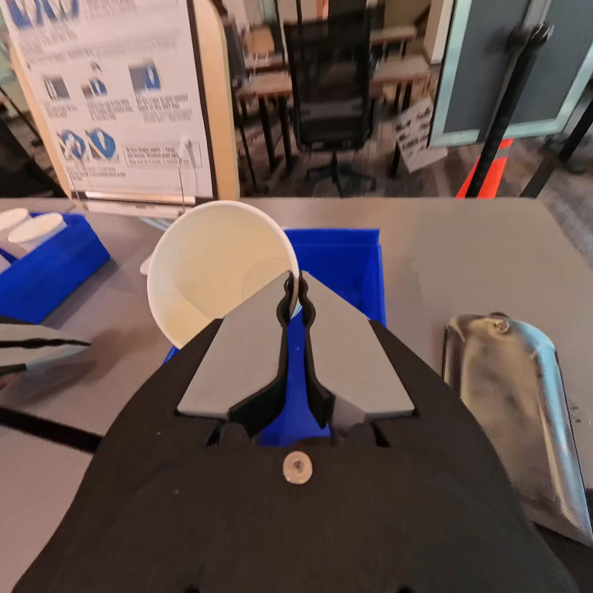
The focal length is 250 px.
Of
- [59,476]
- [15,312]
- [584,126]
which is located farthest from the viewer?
[584,126]

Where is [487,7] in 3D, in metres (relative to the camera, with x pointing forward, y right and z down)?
(0.393, 0.302, -0.456)

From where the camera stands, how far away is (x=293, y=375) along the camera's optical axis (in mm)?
329

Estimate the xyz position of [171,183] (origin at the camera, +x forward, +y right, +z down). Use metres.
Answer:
(0.346, -0.174, -0.157)

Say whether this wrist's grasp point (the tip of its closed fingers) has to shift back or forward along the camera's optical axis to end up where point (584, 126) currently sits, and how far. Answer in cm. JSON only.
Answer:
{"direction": "forward", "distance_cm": 170.6}

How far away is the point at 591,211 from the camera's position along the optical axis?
62.76 inches

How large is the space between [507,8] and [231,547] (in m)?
0.69

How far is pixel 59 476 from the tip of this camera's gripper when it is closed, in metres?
0.38

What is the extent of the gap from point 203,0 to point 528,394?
526 mm

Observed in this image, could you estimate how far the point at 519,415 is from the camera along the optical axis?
25.8 centimetres

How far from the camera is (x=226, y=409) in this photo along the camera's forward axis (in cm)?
6.4

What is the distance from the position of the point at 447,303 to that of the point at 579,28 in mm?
491

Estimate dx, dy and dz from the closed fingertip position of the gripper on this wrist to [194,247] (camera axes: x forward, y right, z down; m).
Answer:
(0.004, -0.064, -0.016)

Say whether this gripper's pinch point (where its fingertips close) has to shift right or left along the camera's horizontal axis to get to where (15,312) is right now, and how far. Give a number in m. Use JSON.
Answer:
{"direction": "left", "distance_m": 0.469}

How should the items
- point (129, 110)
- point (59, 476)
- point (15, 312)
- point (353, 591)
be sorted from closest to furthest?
point (353, 591) → point (59, 476) → point (129, 110) → point (15, 312)

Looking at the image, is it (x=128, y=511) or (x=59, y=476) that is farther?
(x=59, y=476)

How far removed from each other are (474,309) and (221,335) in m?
0.39

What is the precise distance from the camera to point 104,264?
1.804 ft

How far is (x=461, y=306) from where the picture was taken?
0.36m

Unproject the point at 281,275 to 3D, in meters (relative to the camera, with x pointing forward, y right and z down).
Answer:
(0.124, -0.007, -0.010)

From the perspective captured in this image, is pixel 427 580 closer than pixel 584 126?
Yes

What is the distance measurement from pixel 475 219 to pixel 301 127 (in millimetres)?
1616

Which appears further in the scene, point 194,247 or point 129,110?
point 129,110

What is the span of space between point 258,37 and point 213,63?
13.772 feet

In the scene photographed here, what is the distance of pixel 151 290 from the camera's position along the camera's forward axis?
14.5 cm

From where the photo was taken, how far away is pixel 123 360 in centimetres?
37.9

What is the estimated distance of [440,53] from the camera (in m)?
4.79
